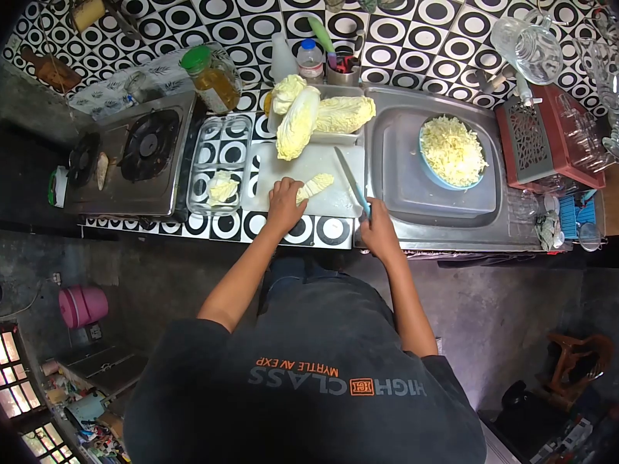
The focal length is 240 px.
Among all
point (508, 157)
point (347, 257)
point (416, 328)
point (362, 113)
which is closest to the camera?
point (416, 328)

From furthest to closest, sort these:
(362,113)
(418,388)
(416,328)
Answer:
(362,113)
(416,328)
(418,388)

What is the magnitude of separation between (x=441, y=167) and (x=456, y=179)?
0.160ft

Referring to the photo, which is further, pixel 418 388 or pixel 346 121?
pixel 346 121

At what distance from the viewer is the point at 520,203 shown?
587 millimetres

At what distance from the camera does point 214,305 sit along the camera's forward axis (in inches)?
14.73

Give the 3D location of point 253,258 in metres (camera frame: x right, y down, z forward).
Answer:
(-0.112, 0.053, 0.464)

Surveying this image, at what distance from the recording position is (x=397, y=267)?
447mm

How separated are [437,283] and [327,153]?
123.2 cm

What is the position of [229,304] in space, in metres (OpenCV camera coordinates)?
(-0.142, 0.128, 0.392)

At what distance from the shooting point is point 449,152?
1.517ft

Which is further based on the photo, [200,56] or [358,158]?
[358,158]

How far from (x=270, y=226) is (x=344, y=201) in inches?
8.01

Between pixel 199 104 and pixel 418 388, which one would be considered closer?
pixel 418 388

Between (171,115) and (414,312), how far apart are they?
793 mm

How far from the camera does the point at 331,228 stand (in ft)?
2.054

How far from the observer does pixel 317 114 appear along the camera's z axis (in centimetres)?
51.7

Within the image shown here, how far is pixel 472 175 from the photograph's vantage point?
0.479m

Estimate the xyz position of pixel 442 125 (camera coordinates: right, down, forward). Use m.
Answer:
(0.322, -0.260, 0.472)

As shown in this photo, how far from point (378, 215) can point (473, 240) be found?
36.4 centimetres

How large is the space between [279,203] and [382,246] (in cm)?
25.2

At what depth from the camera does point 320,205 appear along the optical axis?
62.0cm

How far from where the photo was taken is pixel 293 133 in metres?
0.492
